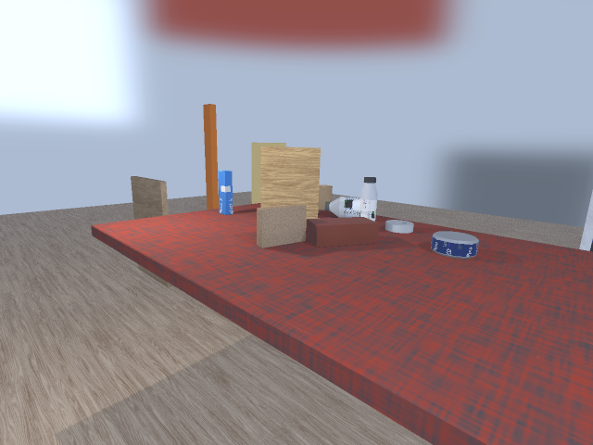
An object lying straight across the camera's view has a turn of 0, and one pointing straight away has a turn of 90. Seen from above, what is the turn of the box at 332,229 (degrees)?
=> Around 17°.
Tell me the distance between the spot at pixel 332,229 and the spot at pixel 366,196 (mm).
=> Around 184 millimeters.
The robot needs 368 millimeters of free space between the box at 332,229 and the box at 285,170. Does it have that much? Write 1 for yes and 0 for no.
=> 0
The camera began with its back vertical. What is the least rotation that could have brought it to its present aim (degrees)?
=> Around 13°.
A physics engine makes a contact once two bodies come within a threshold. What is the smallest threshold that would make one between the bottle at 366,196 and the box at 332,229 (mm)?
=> Around 49 millimeters.
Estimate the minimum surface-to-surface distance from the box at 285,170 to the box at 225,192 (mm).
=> Around 89 millimeters.
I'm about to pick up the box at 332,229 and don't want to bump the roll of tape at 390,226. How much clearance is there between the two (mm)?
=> Around 95 millimeters.
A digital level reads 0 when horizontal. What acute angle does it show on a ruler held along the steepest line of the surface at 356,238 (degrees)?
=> Around 90°.
